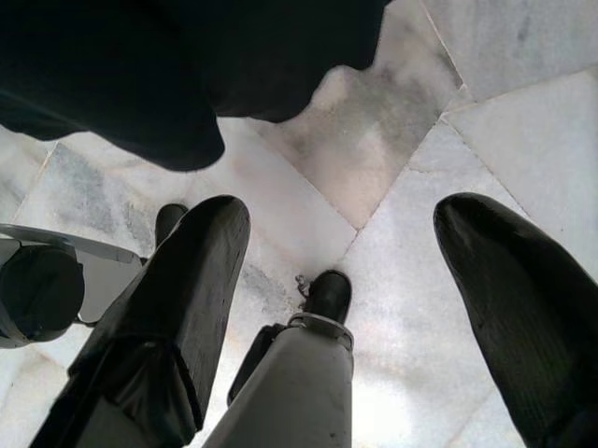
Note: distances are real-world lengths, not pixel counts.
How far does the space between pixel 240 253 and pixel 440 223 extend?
0.057 meters

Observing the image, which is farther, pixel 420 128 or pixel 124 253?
pixel 420 128

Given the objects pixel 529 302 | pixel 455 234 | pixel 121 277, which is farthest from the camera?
pixel 121 277

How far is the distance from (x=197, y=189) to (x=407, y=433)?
0.536 metres

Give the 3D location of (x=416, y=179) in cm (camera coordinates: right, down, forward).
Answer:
(18.9, -6.6, 61.9)

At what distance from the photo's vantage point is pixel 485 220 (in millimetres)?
83

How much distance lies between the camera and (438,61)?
611 millimetres

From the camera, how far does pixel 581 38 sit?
59.2cm

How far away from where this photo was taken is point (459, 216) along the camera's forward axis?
92 millimetres

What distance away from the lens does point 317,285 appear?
0.622m

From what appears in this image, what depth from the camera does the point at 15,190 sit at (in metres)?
0.696

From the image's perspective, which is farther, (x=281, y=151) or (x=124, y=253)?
(x=281, y=151)

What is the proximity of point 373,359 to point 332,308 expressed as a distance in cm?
13.0

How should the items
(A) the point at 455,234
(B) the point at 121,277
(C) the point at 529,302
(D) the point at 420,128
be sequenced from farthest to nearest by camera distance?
(D) the point at 420,128 → (B) the point at 121,277 → (A) the point at 455,234 → (C) the point at 529,302

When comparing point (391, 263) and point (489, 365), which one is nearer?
point (489, 365)

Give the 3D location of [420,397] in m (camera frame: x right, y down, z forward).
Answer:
(0.199, 0.287, 0.626)

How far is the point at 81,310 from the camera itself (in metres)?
0.391

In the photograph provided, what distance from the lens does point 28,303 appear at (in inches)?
11.89

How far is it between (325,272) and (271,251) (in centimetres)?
9.7

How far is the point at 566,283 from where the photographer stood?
2.50 inches

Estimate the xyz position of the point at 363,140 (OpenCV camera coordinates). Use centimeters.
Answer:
(10.5, -13.1, 62.7)

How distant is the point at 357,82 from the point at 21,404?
835 mm

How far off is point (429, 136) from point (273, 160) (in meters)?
0.256
